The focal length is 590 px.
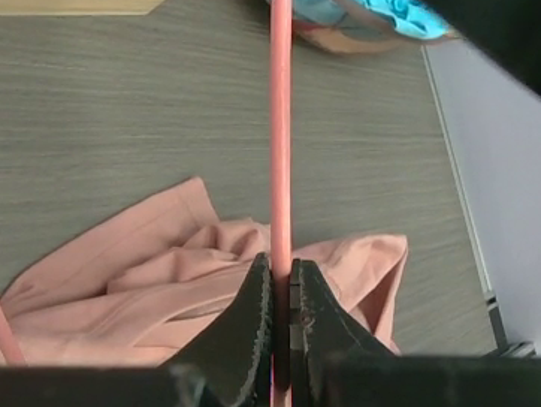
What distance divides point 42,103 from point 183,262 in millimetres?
144

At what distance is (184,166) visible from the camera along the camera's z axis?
0.476 meters

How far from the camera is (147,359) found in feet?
1.193

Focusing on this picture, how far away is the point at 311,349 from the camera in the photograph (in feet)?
0.286

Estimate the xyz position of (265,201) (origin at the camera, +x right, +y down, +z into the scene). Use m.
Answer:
(-0.004, -0.002, 0.530)

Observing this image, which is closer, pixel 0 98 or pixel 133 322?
pixel 133 322

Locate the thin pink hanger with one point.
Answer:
(281, 59)

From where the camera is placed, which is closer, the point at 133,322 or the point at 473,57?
the point at 133,322

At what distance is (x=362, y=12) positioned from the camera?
51.8 centimetres

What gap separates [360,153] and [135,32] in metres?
0.288

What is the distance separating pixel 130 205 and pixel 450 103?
596 millimetres

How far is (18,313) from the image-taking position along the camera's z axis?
1.151ft

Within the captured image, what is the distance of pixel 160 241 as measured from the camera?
434mm

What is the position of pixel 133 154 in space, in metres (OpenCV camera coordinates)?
(-0.102, -0.036, 0.444)

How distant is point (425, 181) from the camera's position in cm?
74.0

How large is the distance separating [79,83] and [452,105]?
61.7cm

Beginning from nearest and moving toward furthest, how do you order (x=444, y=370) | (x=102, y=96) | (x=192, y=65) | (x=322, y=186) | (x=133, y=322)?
(x=444, y=370)
(x=133, y=322)
(x=102, y=96)
(x=192, y=65)
(x=322, y=186)

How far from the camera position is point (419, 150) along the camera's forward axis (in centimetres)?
75.0
